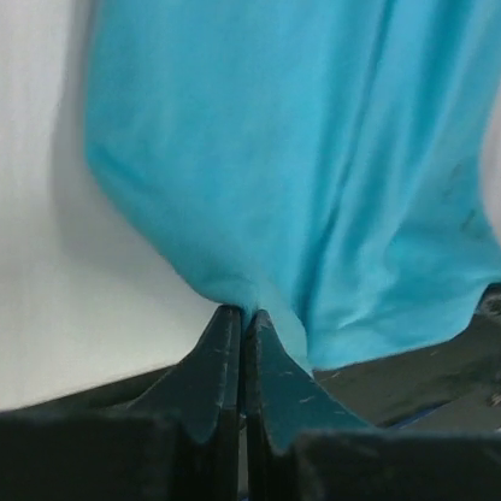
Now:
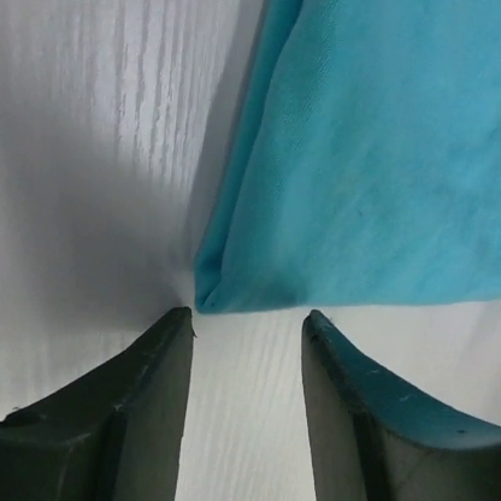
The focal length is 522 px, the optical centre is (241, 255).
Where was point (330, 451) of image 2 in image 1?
on the gripper
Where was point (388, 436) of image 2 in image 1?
on the gripper
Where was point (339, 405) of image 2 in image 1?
on the gripper
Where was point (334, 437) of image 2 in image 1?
on the gripper
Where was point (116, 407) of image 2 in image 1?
on the gripper
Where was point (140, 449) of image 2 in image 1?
on the gripper
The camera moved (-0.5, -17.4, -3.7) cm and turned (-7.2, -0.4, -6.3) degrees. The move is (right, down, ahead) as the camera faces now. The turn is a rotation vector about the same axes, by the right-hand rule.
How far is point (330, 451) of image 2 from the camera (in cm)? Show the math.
Same point in image 1: it moves with the camera, so can't triangulate
Depth by eye ≈ 9.3 cm
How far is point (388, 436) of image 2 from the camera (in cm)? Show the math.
Same point in image 1: it moves with the camera, so can't triangulate
Depth by eye ≈ 6.3 cm
